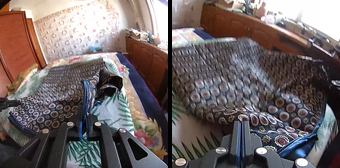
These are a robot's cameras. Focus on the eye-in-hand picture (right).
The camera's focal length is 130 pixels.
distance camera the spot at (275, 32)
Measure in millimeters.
It's roughly 1273 millimeters from the lens.
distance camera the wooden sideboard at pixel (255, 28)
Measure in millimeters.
It's roughly 1384 millimeters from the lens.
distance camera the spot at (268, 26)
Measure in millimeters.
It's roughly 1296 millimeters from the lens.
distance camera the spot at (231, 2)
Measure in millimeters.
It's roughly 1500 millimeters from the lens.
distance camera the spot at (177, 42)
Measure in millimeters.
It's roughly 892 millimeters from the lens.
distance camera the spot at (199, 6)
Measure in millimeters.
It's roughly 1723 millimeters from the lens.
